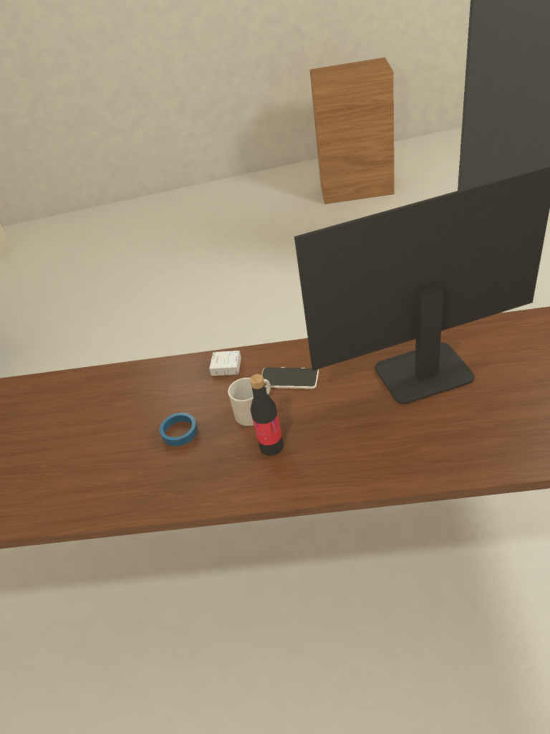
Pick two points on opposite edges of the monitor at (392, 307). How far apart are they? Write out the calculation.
Actual span ≈ 59.5 cm
Opposite edges: (307, 332), (538, 267)
Span in pixels = √((538 - 307)² + (332 - 267)²) = 240 px
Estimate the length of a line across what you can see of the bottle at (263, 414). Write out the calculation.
Actual span ≈ 5.6 cm
Opposite edges: (252, 417), (276, 412)
Span in pixels = √((276 - 252)² + (417 - 412)²) = 25 px
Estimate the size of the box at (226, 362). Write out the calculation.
Actual span ≈ 8.4 cm
Opposite edges: (210, 364), (239, 362)
Span in pixels = √((239 - 210)² + (364 - 362)²) = 29 px
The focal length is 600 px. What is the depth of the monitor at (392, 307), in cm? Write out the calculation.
Depth = focal length · actual span / span in pixels = 600 · 59.5 / 240 = 148.8 cm
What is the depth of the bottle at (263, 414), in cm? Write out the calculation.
Depth = focal length · actual span / span in pixels = 600 · 5.6 / 25 = 134.4 cm
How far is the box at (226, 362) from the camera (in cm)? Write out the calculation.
Depth = focal length · actual span / span in pixels = 600 · 8.4 / 29 = 173.8 cm
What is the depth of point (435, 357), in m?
1.520
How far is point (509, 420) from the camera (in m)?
1.434
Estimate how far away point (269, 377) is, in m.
1.651
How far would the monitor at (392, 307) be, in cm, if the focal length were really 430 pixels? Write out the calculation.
Depth = focal length · actual span / span in pixels = 430 · 59.5 / 240 = 106.6 cm
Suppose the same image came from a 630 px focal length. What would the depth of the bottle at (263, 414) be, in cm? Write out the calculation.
Depth = focal length · actual span / span in pixels = 630 · 5.6 / 25 = 141.1 cm
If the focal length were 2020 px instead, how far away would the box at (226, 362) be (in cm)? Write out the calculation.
Depth = focal length · actual span / span in pixels = 2020 · 8.4 / 29 = 585.1 cm
